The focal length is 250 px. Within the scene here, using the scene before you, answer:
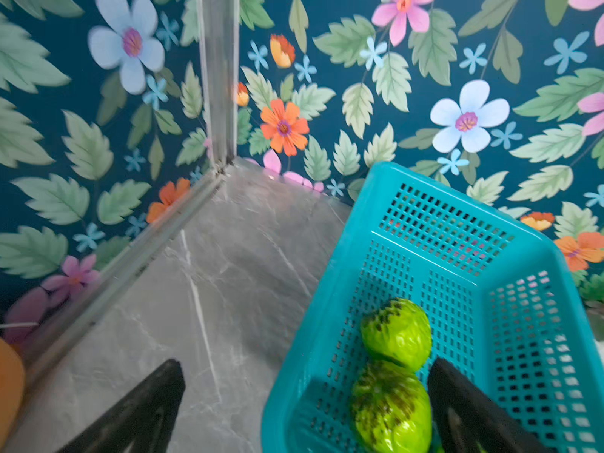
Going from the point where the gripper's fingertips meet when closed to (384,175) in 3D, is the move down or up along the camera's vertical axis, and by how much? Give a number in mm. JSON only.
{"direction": "up", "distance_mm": 120}

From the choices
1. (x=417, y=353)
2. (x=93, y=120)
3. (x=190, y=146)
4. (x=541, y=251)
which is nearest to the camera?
(x=417, y=353)

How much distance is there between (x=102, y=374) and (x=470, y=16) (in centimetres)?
49.8

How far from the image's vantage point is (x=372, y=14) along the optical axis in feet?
0.969

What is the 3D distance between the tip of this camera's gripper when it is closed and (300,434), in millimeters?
187

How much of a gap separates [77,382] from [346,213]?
0.375m

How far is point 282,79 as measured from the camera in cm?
38.0

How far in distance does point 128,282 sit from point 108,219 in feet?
0.319

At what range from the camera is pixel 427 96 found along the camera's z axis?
12.95 inches

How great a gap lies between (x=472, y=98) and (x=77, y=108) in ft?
1.455

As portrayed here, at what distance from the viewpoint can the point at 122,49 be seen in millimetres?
278

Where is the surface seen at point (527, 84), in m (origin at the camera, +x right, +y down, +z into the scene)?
(0.261, -0.154, 0.285)

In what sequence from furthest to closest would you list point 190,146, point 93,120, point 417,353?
point 190,146, point 93,120, point 417,353

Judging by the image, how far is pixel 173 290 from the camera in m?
0.297

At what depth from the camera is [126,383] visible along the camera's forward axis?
237 mm

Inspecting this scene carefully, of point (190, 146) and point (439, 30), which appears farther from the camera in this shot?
point (190, 146)

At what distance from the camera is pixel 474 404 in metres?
0.064

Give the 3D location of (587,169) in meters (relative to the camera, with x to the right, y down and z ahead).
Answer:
(0.367, -0.068, 0.312)

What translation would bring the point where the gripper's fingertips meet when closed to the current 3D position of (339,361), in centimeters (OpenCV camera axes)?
(3.9, 8.9, 18.2)

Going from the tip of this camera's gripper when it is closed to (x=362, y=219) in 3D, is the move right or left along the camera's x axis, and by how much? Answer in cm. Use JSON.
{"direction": "right", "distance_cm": 6.3}

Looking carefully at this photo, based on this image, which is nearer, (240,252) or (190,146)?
(240,252)

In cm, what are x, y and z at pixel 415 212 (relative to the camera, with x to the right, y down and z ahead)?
(17.3, -2.0, 37.9)

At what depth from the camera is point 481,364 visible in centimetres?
30.8

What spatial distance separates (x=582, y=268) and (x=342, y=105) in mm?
459

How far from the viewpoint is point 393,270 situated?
37.3cm

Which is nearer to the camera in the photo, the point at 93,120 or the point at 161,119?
the point at 93,120

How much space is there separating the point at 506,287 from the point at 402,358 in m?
0.218
